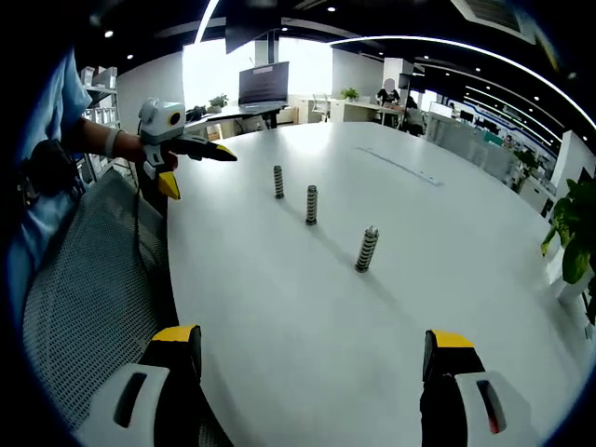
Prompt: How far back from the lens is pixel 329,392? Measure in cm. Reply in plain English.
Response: The camera is separated from pixel 329,392 by 12.6 cm.

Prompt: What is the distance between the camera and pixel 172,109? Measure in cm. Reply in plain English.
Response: Along the camera's viewing axis, pixel 172,109 is 19.3 cm out.

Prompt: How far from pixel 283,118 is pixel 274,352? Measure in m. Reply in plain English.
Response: The vector from pixel 274,352 to pixel 283,118 has a length of 4.939 m.

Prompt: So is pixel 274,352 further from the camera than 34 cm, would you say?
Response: no

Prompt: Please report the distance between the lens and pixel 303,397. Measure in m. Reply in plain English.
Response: Along the camera's viewing axis, pixel 303,397 is 0.123 m out.

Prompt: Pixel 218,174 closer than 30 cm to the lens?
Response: no

